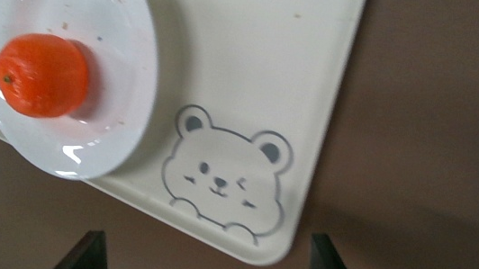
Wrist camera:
end effector approach distance the orange: 13 centimeters
the orange vertical displacement from end effector boresight, wrist camera: 8 centimeters up
TCP lateral offset to the orange: 14 centimeters left
